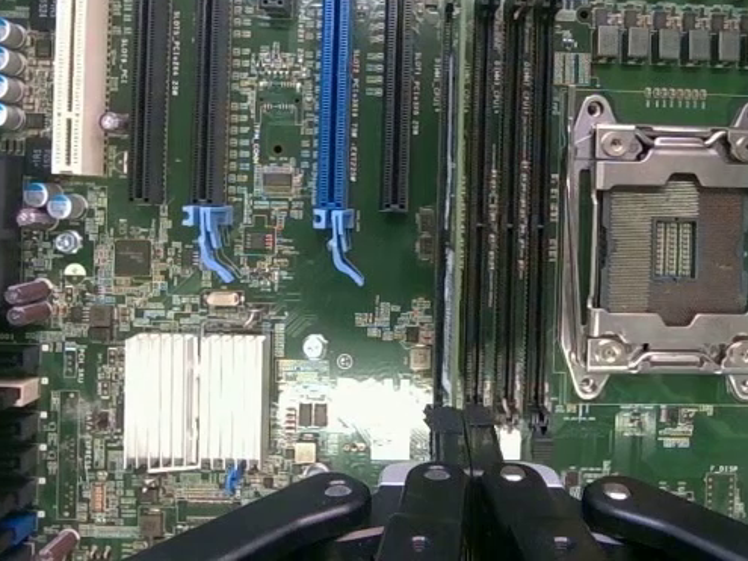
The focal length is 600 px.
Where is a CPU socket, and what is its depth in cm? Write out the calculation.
Position in the image: (677, 274)
Opposite edges: (678, 372), (680, 127)
Size in pixels = √((680 - 678)² + (372 - 127)²) = 245 px
Actual size ≈ 8.4 cm
Distance from the camera = focal length × actual size / size in pixels = 600 × 8.4 / 245 = 20.6 cm
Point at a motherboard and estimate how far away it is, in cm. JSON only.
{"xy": [522, 129], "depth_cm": 20.4}
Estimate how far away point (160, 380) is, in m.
0.192
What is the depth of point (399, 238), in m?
0.204
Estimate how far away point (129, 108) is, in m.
0.201
